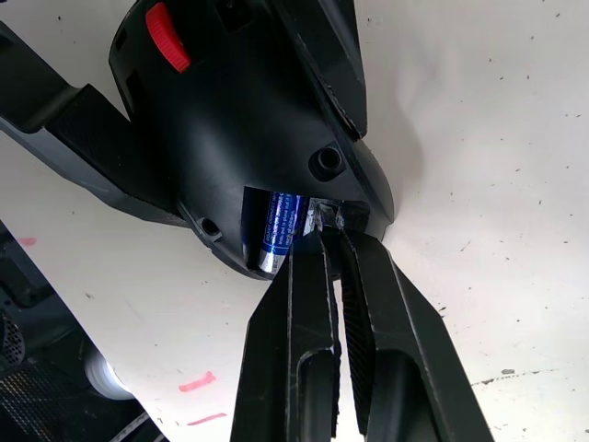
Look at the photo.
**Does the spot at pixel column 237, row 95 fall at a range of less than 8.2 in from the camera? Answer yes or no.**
Yes

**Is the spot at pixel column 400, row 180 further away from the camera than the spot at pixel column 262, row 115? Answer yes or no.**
Yes

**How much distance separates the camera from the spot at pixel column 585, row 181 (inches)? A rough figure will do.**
4 in

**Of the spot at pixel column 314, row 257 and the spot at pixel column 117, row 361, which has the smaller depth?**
The spot at pixel column 314, row 257

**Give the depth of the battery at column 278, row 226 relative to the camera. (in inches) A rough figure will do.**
4 in

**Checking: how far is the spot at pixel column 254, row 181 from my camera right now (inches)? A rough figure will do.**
4 in

